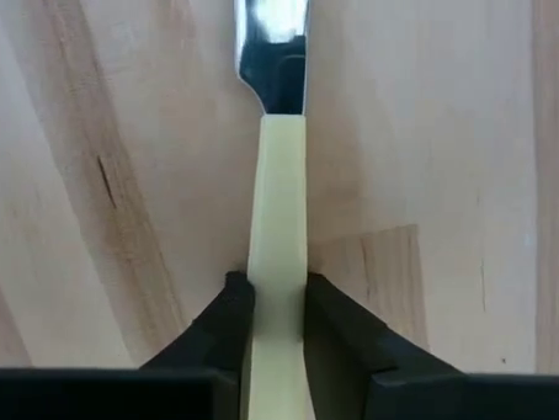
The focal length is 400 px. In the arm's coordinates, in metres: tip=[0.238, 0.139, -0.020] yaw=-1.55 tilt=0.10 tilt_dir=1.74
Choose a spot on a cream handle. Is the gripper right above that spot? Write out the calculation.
Cream handle: at (277, 250)
Spot straight below the gripper: (277, 295)
Offset right in the image ≈ 0.000 m
Offset up in the image ≈ 0.020 m
Image right, in the arm's axes = (cos(yaw), sin(yaw)) = (cos(-1.55), sin(-1.55)) = (0.021, -1.000)
Image up, in the arm's axes = (-sin(yaw), cos(yaw)) = (1.000, 0.021)
Move = offset right · image right + offset up · image up = 0.000 · (0.021, -1.000) + 0.020 · (1.000, 0.021) = (0.020, 0.000) m
Goal = tip + move = (0.238, 0.139) + (0.020, 0.000) = (0.258, 0.139) m
Distance to move = √(0.020² + 0.000²) = 0.02000 m
Lined up (within 0.02 m)? 0.02000 ≥ 0.02, so no
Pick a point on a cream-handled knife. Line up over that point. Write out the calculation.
Cream-handled knife: at (282, 158)
Spot straight below the gripper: (277, 295)
Offset right in the image ≈ 0.001 m
Offset up in the image ≈ 0.040 m
Image right, in the arm's axes = (cos(yaw), sin(yaw)) = (cos(-1.55), sin(-1.55)) = (0.021, -1.000)
Image up, in the arm's axes = (-sin(yaw), cos(yaw)) = (1.000, 0.021)
Move = offset right · image right + offset up · image up = 0.001 · (0.021, -1.000) + 0.040 · (1.000, 0.021) = (0.040, 0.000) m
Goal = tip + move = (0.238, 0.139) + (0.040, 0.000) = (0.278, 0.139) m
Distance to move = √(0.040² + 0.000²) = 0.040 m
Lined up to begin with (within 0.02 m)? 0.040 ≥ 0.02, so no
